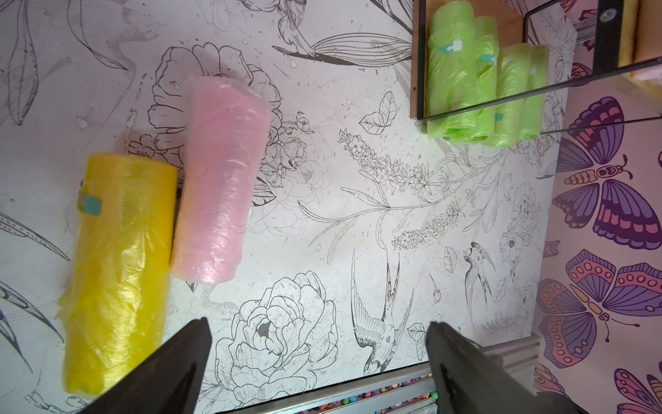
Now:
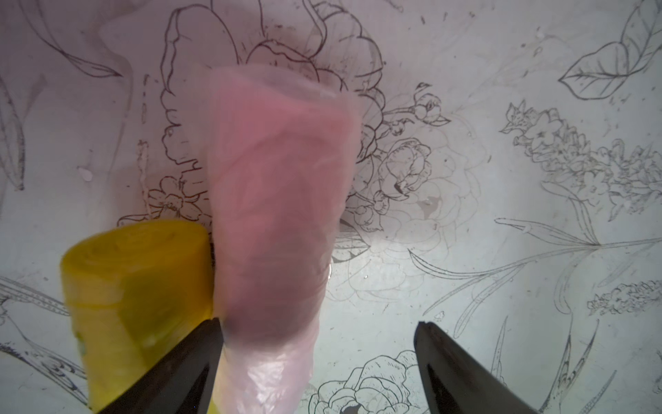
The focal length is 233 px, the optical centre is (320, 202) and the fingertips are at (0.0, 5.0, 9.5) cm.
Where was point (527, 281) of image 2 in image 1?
[361, 226]
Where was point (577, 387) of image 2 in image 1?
[398, 301]
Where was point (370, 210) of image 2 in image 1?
[275, 174]
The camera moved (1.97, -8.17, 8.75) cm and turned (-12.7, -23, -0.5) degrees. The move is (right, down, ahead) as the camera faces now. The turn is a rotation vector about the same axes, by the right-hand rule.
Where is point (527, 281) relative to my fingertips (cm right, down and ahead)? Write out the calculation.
Match in image 1: (361, 226)
Lens distortion: small
Corrected for the turn = (361, 226) rotated by (12.7, 23, 0.5) degrees = (472, 174)
Disparity in y = 174 − 281 = -107 px
Pixels from centre = 174 − 202 = -28 px
Depth = (focal length × move down − pixels from centre × move ahead) ÷ disparity = (233 × (-8.17) − (-28) × 8.75) ÷ (-107) = (-1903.61 − (-245)) ÷ (-107) = -1658.61 ÷ (-107) = 15.5 cm
Right of the camera ≈ 13.9 cm
Down from the camera ≈ 4.9 cm
Offset = (right, down, depth) − fingertips = (13.9, 4.9, 15.5) − (0.0, 5.0, 9.5) = (13.9, -0.1, 6.0) cm
Between the fingers? no
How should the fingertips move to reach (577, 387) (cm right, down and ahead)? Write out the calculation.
Match in image 1: (398, 301)
Lens distortion: small
Corrected for the turn = (398, 301) rotated by (12.7, 23, 0.5) degrees = (513, 262)
Disparity in y = 262 − 387 = -125 px
Pixels from centre = 262 − 202 = 60 px
Depth = (focal length × move down − pixels from centre × move ahead) ÷ disparity = (233 × (-8.17) − 60 × 8.75) ÷ (-125) = (-1903.61 − 525) ÷ (-125) = -2428.61 ÷ (-125) = 19.4 cm
Right of the camera ≈ 21.5 cm
Down from the camera ≈ 14.5 cm
Offset = (right, down, depth) − fingertips = (21.5, 14.5, 19.4) − (0.0, 5.0, 9.5) = (21.5, 9.5, 9.9) cm
Between the fingers? no
